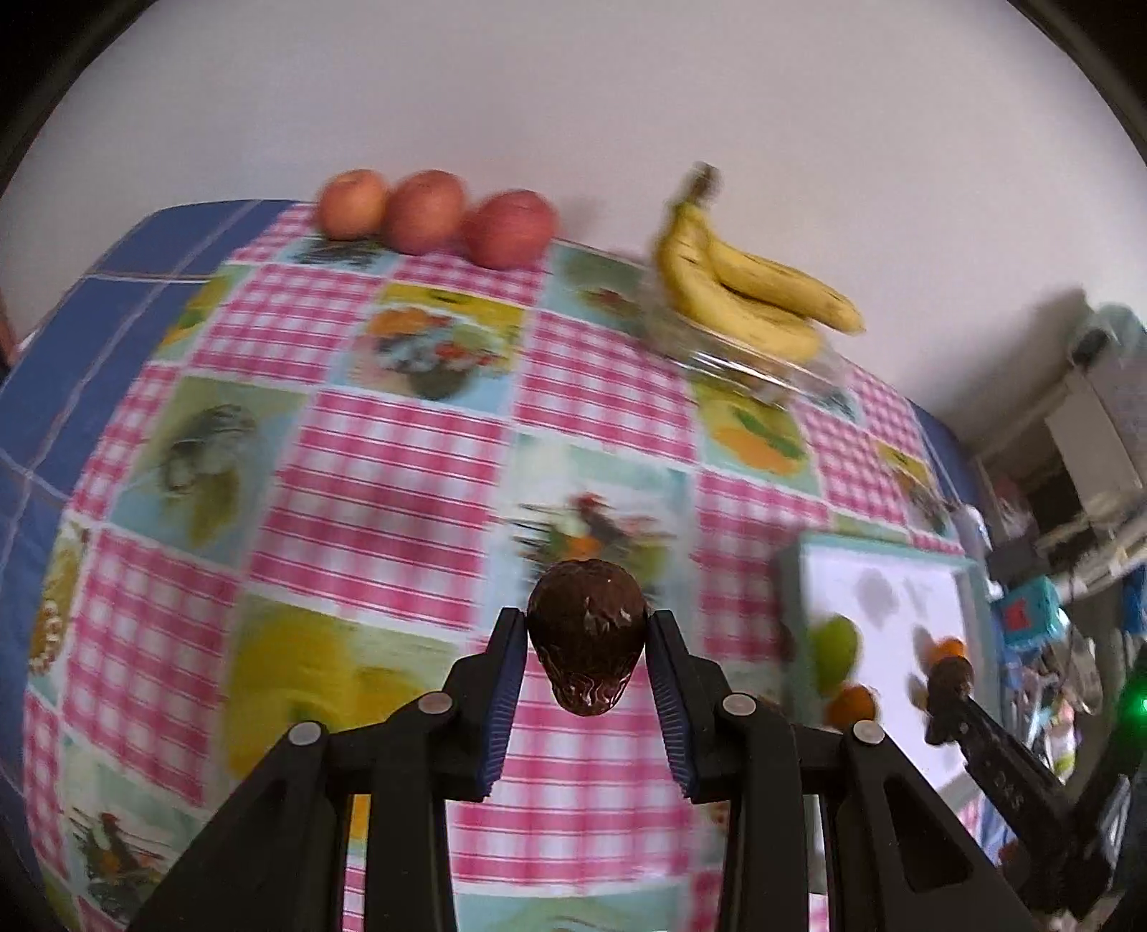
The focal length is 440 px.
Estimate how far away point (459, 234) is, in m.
0.313
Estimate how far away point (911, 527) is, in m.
0.335
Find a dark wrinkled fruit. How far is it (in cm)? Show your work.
Position in the image: (587, 609)
Edge pixels: (538, 655), (647, 610)
Size in pixels = √((647 - 538)² + (655 - 610)²) = 118 px
True size ≈ 3.1 cm
Distance = focal length · true size / size in pixels = 440 · 3.1 / 118 = 11.6 cm
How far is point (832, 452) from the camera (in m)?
0.346
